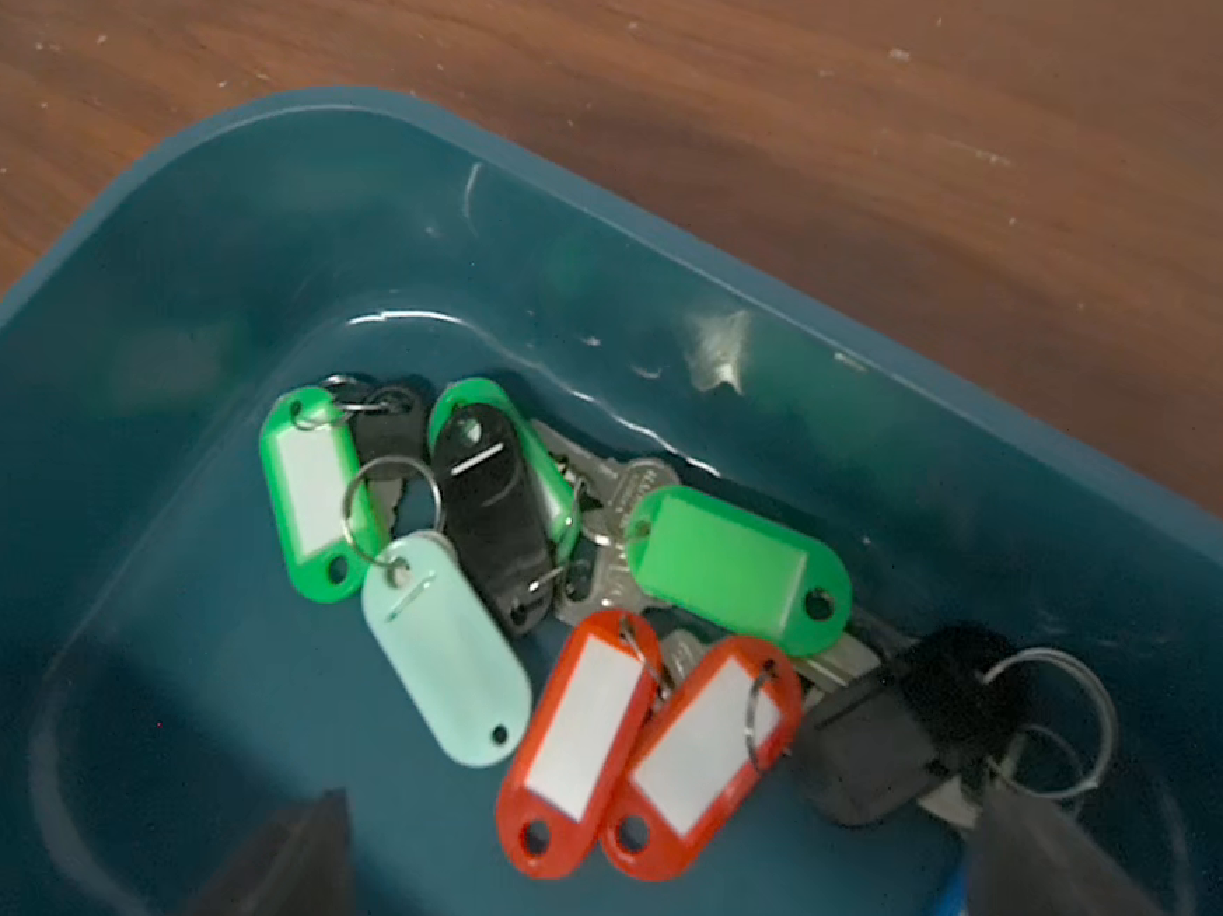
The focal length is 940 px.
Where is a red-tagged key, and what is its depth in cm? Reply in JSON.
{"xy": [603, 687], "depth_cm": 18.9}
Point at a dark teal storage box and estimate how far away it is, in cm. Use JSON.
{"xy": [34, 687], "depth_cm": 20.2}
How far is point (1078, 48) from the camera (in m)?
0.266
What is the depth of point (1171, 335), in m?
0.226
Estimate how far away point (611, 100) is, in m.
0.276
